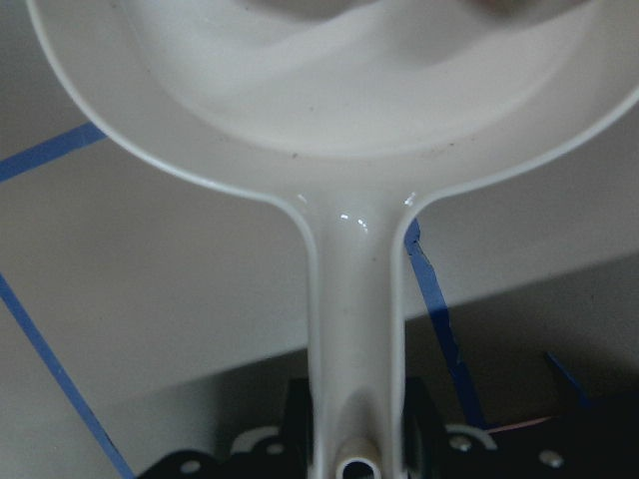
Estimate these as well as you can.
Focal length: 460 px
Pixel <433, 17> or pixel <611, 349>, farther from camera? pixel <611, 349>
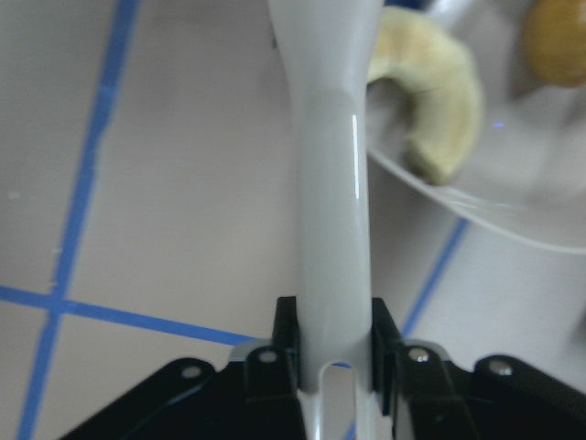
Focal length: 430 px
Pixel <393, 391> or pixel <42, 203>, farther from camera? pixel <42, 203>
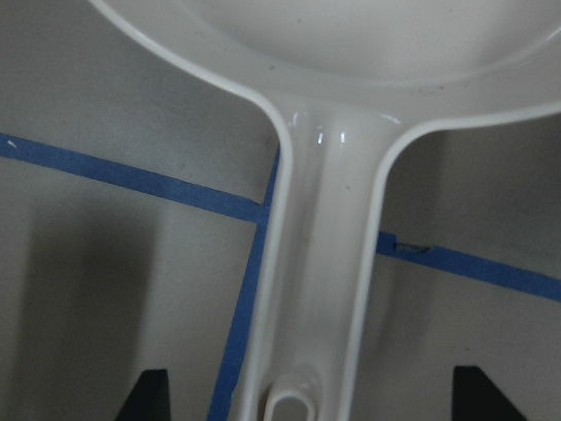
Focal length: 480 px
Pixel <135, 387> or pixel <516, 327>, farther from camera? pixel <516, 327>
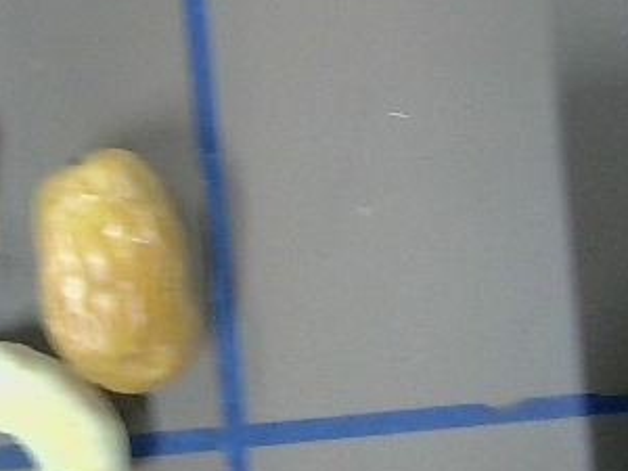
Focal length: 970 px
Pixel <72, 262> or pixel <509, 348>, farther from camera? pixel <509, 348>
